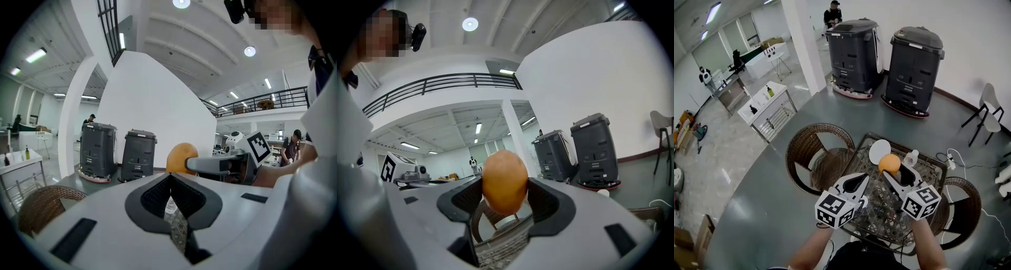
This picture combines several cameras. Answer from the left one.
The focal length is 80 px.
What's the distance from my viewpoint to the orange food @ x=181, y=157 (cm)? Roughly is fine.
~14 cm
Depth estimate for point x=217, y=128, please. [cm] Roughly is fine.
~588 cm
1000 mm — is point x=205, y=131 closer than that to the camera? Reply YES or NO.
NO
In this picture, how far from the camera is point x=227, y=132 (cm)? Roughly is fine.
~624 cm
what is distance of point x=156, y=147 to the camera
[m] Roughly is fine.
~2.02 m
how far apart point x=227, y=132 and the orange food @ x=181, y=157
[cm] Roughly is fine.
~808 cm
